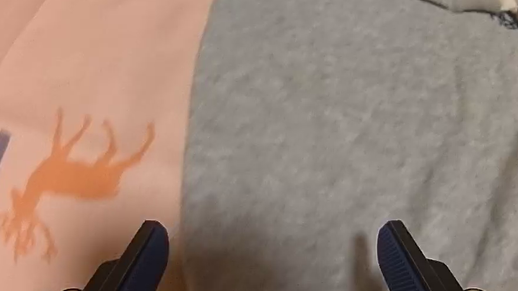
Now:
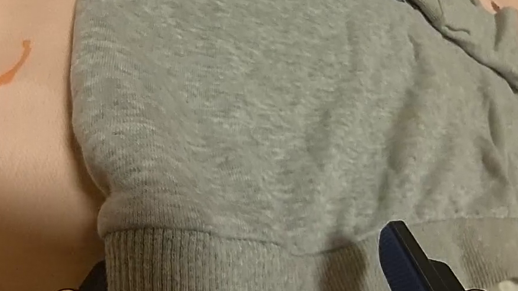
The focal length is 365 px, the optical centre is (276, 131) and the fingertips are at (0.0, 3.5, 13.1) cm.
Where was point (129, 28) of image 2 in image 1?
[240, 108]
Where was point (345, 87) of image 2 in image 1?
[452, 141]
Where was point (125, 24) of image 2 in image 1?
[236, 105]
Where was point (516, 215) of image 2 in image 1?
out of view
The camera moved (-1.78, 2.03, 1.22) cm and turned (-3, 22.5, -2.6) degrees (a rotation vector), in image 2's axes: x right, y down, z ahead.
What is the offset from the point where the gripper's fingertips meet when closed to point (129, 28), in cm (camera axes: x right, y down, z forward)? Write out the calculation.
In image 1: (240, 108)
Lens distortion: too large to triangulate
Depth by eye ≈ 13.2 cm
Right of the camera ≈ -5.8 cm
Down from the camera ≈ -4.1 cm
From the fingertips = (right, down, depth) - fingertips = (-5.8, -4.1, 13.2) - (0.0, 3.5, 13.1) = (-5.8, -7.6, 0.1) cm
Between the fingers? no
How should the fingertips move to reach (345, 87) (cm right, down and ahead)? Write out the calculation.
In image 1: (452, 141)
Lens distortion: too large to triangulate
Depth by eye ≈ 18.4 cm
Right of the camera = (x - centre x) * depth / focal length = (345 - 276) * 18.4 / 365 = 3.5 cm
Down from the camera = (y - centre y) * depth / focal length = (87 - 131) * 18.4 / 365 = -2.2 cm
From the fingertips = (right, down, depth) - fingertips = (3.5, -2.2, 18.4) - (0.0, 3.5, 13.1) = (3.5, -5.7, 5.3) cm
Between the fingers? no
